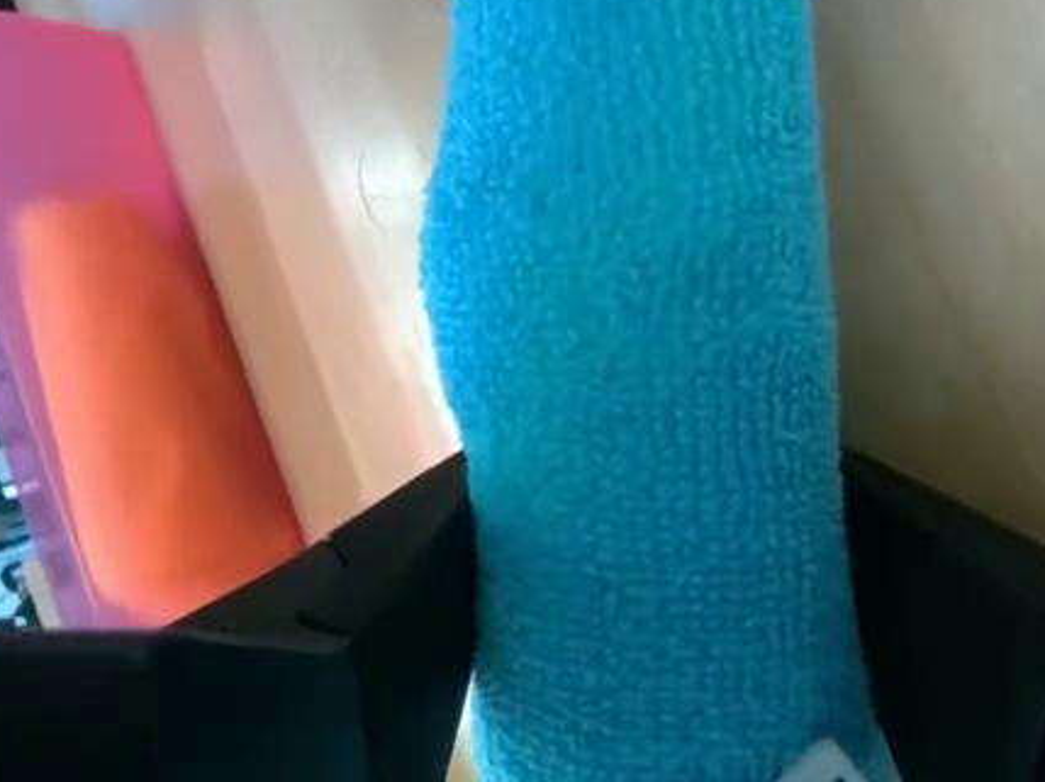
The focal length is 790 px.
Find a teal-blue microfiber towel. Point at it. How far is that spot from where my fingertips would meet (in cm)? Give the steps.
Where the fingertips would meet: at (667, 488), depth ≈ 11.0 cm
Teal-blue microfiber towel: at (627, 269), depth ≈ 8.3 cm
Forward = object depth - fingertip depth = 8.3 - 11.0 = -2.7 cm
Right of the fingertips ≈ -0.7 cm
Down from the fingertips ≈ -2.8 cm
Straight-line distance = sqrt(forward^2 + right^2 + down^2) = sqrt((-2.7)^2 + (-0.7)^2 + (-2.8)^2) = 4.0 cm
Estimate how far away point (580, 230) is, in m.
0.084
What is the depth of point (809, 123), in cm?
8.6
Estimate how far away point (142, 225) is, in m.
0.284
